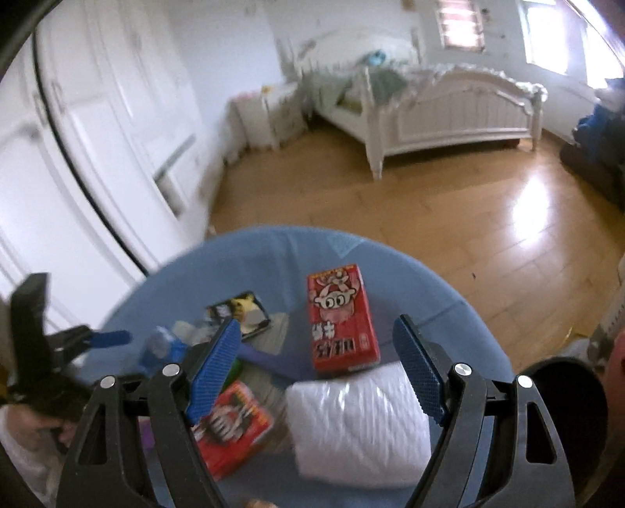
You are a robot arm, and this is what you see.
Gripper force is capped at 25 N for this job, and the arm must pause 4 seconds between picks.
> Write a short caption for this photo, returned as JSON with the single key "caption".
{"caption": "A gripper reaches over a round table of packaged items in a bright bedroom"}
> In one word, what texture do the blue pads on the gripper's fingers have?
Ridged
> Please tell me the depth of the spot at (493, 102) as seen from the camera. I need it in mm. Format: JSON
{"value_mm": 1128}
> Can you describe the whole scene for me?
A gripper with blue pads hovers over a round table with a blue cover, which holds red packages, a white plastic-wrapped packet and other small items. Behind it is a bright bedroom with a white bed, white wardrobe doors and a shiny wooden floor. Another gripper and part of a hand show at the left.
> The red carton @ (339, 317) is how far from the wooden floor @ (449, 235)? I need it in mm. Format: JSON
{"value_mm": 1055}
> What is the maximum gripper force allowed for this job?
The gripper force is capped at 25 N.
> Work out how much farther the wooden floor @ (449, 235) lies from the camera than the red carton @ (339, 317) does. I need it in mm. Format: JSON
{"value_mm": 833}
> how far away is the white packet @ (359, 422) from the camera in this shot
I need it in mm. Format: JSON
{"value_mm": 144}
